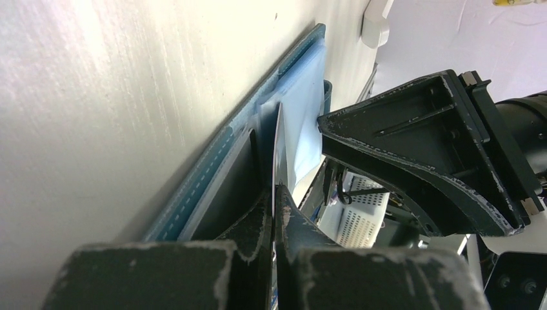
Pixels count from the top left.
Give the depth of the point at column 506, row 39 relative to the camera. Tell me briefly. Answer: 520 millimeters or so.
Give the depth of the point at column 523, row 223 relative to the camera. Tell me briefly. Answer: 144 millimeters or so.
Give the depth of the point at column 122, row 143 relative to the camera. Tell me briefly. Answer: 64 millimeters or so.
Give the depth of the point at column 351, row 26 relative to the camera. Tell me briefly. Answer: 264 millimeters or so.
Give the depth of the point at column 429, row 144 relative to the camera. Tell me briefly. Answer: 169 millimeters or so.
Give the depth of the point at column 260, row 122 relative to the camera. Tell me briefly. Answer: 118 millimeters or so.
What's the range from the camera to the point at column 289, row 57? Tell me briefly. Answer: About 135 millimeters.
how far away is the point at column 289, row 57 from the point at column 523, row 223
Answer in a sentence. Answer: It's about 148 millimeters.
